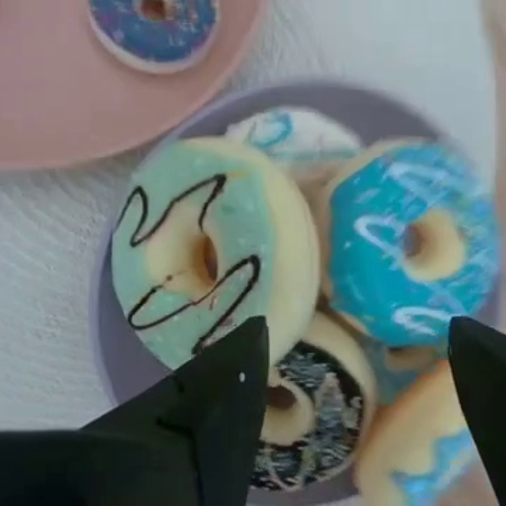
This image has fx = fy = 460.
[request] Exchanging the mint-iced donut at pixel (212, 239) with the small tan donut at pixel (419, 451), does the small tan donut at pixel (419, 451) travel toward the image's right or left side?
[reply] left
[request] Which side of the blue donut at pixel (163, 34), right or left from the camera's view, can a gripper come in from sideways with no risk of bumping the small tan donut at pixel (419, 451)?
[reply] left
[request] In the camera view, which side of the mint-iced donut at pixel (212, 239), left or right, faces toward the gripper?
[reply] right
